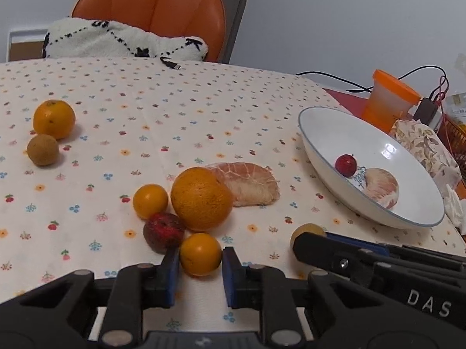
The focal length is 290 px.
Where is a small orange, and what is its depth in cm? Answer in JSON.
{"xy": [201, 255], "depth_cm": 14.9}
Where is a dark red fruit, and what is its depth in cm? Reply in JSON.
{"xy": [164, 229], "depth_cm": 16.1}
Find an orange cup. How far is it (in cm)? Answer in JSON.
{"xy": [388, 100], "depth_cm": 39.5}
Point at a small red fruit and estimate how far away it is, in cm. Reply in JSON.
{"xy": [346, 165], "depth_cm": 27.0}
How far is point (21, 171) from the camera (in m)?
0.19
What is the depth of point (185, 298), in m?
0.15
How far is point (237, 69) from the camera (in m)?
0.48
